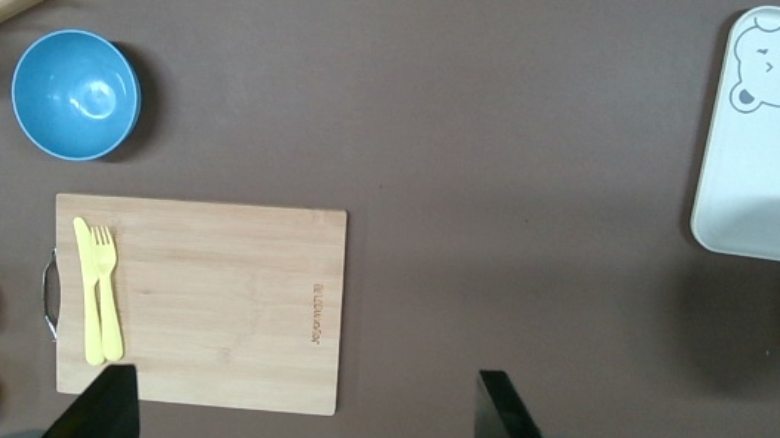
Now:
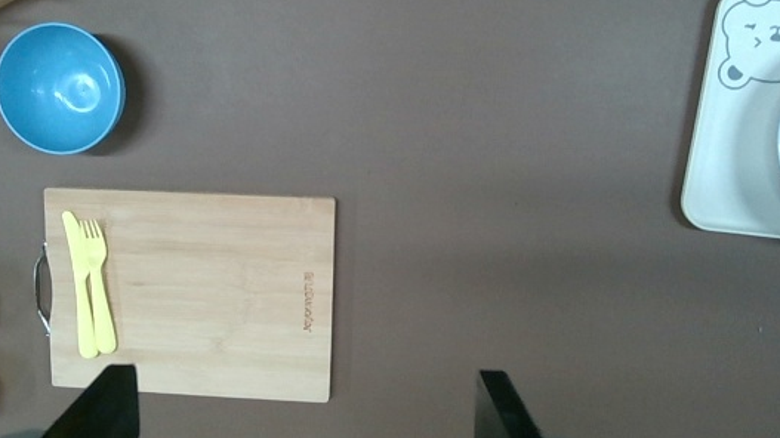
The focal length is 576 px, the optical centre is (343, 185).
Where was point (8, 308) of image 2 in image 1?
[15, 312]
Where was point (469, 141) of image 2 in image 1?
[482, 157]
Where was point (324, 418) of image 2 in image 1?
[329, 430]
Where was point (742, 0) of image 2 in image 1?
[754, 25]
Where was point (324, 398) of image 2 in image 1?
[330, 411]
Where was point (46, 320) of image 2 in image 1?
[53, 326]
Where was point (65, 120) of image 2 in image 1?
[80, 126]
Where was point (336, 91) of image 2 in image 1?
[350, 104]
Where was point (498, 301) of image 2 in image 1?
[506, 317]
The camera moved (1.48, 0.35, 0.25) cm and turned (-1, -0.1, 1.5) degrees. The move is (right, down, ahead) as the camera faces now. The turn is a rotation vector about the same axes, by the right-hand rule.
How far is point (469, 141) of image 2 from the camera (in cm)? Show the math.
Same point in image 1: (482, 157)
Lens distortion: small
Without the rotation = (482, 157) rotated by (1, 0.1, -1.5) degrees = (482, 143)
Disparity in x = 482 − 469 = 13 px
Pixels from centre = 482 − 343 = 139 px
Depth = (focal length × move right − pixels from centre × move ahead) / disparity = (576 × 1.48 − 139 × 0.25) / 13 = (852.48 − 34.75) / 13 = 817.73 / 13 = 62.9 cm
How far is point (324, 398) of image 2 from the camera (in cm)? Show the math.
Same point in image 1: (330, 411)
Lens distortion: small
Without the rotation = (330, 411) rotated by (1, 0.1, -1.5) degrees = (337, 400)
Disparity in x = 337 − 324 = 13 px
Pixels from centre = 337 − 343 = -6 px
Depth = (focal length × move right − pixels from centre × move ahead) / disparity = (576 × 1.48 − (-6) × 0.25) / 13 = (852.48 − (-1.5)) / 13 = 853.98 / 13 = 65.7 cm
